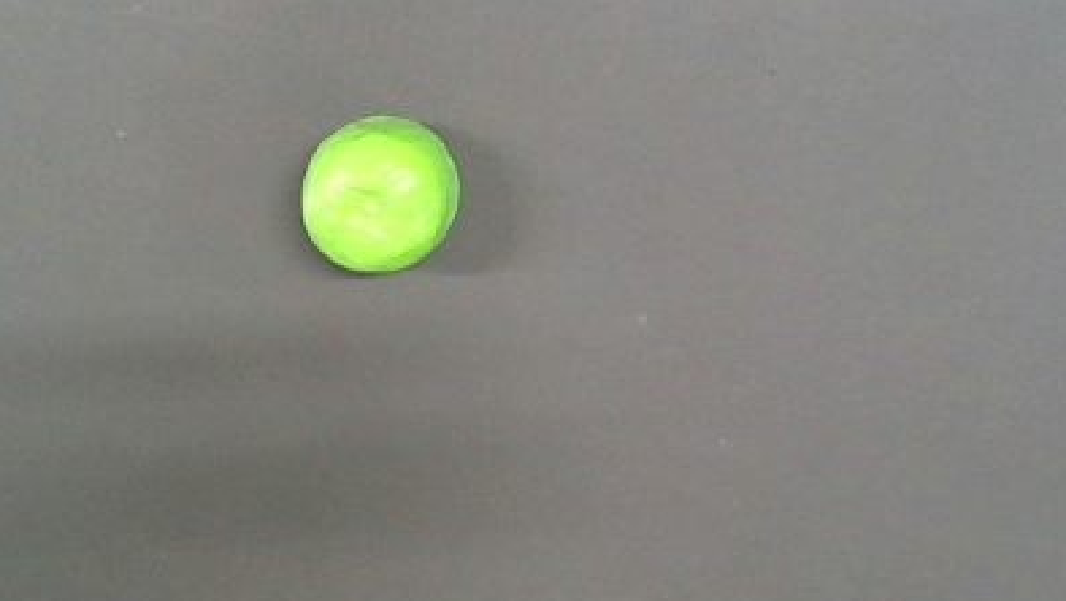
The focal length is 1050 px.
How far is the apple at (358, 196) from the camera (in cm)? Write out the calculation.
Real span ≈ 7.7 cm
Endpoints: (301, 196), (461, 196)
Span in the image = 461 - 301 = 160 px
Distance = focal length × real span / span in the image = 1050 × 7.7 / 160 = 50.5 cm
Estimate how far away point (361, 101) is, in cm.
54.2
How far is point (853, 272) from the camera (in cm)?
56.8
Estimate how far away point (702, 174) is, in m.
0.554
